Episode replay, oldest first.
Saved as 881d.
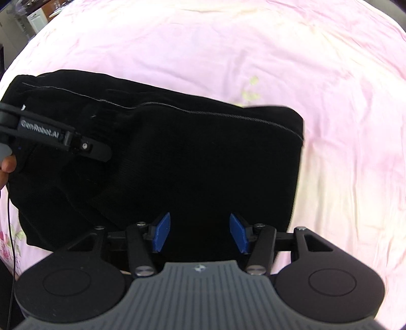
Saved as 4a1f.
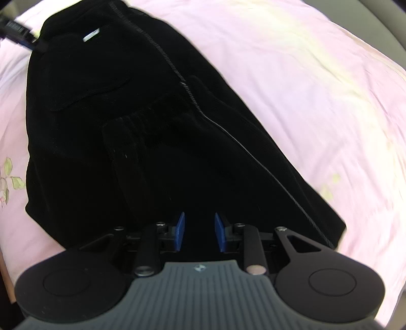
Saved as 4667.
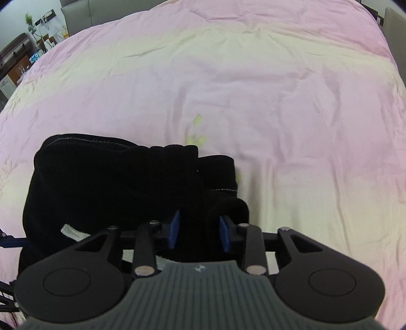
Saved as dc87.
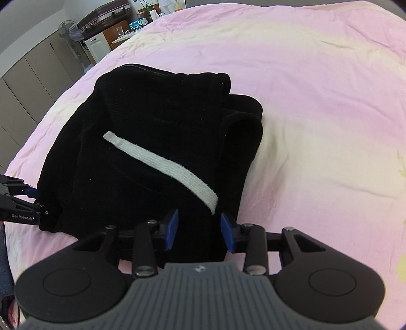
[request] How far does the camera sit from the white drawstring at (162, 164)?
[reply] Looks like 0.151 metres.
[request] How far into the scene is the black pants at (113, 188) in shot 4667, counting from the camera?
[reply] About 0.145 metres.
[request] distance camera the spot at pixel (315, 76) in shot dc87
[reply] I'd say 0.264 metres.
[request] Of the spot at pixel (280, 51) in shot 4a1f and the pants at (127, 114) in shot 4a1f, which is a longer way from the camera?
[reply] The spot at pixel (280, 51) in shot 4a1f.
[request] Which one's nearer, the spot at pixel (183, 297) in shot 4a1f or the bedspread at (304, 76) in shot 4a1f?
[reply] Looks like the spot at pixel (183, 297) in shot 4a1f.
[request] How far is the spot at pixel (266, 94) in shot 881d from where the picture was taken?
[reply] About 0.267 metres from the camera.
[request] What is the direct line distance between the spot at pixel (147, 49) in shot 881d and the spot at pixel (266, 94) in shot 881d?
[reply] Best guess: 0.254 metres.
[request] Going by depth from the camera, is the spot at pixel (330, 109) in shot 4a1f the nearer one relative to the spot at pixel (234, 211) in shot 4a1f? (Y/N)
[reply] N
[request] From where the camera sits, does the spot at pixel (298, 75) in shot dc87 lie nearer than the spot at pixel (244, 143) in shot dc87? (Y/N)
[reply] N
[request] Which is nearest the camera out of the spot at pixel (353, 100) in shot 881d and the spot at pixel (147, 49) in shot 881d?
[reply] The spot at pixel (353, 100) in shot 881d is the nearer one.
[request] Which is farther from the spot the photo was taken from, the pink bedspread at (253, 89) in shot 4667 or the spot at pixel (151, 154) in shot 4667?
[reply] The pink bedspread at (253, 89) in shot 4667 lies farther out.
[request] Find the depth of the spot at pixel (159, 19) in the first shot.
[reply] Approximately 0.365 metres.
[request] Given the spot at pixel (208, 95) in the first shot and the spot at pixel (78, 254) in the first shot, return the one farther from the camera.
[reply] I think the spot at pixel (208, 95) in the first shot.
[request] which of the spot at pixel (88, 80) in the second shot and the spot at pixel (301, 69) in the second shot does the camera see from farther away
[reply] The spot at pixel (301, 69) in the second shot is farther.
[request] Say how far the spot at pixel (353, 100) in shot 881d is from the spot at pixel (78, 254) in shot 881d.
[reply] Somewhere around 0.432 metres.
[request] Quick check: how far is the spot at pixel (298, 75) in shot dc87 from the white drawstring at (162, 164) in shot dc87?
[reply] Just about 0.290 metres.
